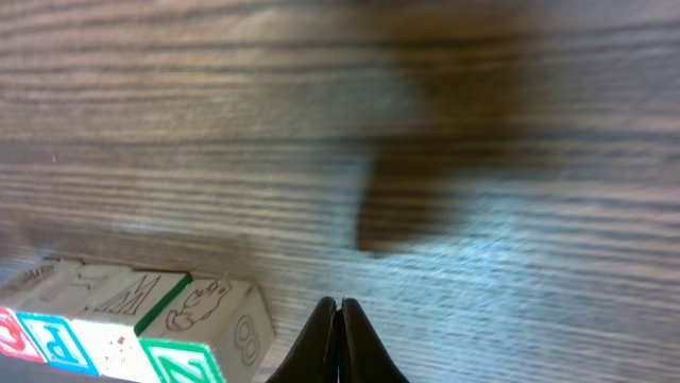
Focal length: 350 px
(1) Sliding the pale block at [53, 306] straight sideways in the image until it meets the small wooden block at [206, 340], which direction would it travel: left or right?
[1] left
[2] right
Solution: [2] right
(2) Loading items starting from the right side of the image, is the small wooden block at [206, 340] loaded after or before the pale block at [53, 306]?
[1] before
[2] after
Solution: [1] before
